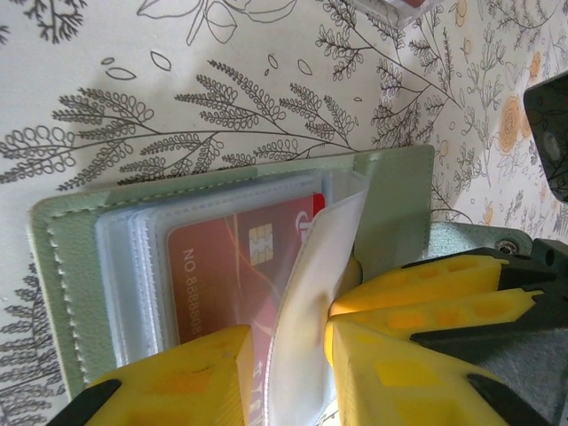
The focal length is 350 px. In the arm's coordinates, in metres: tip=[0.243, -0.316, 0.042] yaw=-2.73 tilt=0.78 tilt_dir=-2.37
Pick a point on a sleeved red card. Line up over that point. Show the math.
Sleeved red card: at (231, 266)
Where the gripper would land: (264, 323)
Error right in the picture ≈ -0.011 m
Error up in the picture ≈ 0.021 m
Picture right, in the arm's axes = (cos(yaw), sin(yaw)) = (cos(-2.73), sin(-2.73)) = (-0.916, -0.400)
Picture up, in the arm's axes = (-sin(yaw), cos(yaw)) = (0.400, -0.916)
Move = error right × picture right + error up × picture up = -0.011 × (-0.916, -0.400) + 0.021 × (0.400, -0.916) = (0.018, -0.015) m
Goal = tip + move = (0.243, -0.316) + (0.018, -0.015) = (0.261, -0.331) m
Length of the move = √(0.018² + (-0.015)²) = 0.023 m
Lined up to begin with (within 0.02 m)? 0.023 ≥ 0.02, so no
